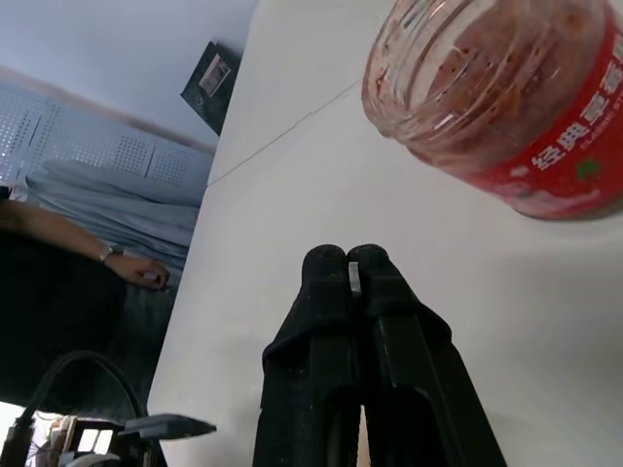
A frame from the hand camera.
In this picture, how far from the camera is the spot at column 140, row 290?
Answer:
97.3cm
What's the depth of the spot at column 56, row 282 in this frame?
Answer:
87.4cm
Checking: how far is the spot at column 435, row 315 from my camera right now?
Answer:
6.9cm
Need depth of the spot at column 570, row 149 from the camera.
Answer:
10.9cm
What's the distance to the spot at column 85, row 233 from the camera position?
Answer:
95.3cm
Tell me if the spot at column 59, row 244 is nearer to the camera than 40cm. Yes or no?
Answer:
no
